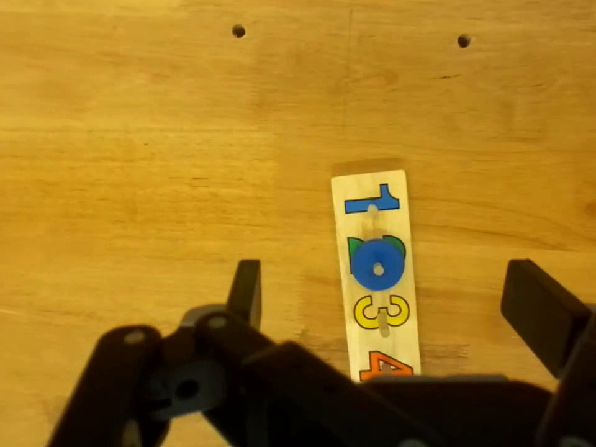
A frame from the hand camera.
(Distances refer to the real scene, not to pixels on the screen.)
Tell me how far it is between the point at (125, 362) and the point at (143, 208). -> Approx. 27.9 centimeters.
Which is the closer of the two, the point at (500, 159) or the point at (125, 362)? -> The point at (125, 362).
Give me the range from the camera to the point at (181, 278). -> Approx. 36.5 centimeters.
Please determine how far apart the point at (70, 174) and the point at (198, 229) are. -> Approx. 11.0 centimeters.
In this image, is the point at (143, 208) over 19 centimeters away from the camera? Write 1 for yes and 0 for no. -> 1
